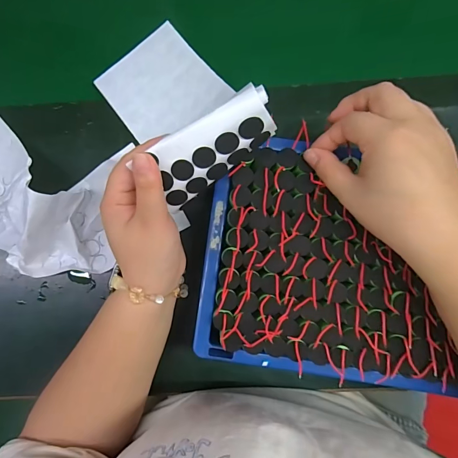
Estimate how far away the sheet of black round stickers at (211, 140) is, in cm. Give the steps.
Endpoints: (162, 180), (267, 102)
Physical span ≈ 10.0 cm
Span in the image = √((267 - 162)² + (180 - 102)²) = 131 px
Focal length ≈ 350 px
Distance = focal length · physical span / span in the image = 350 · 10.0 / 131 = 26.7 cm
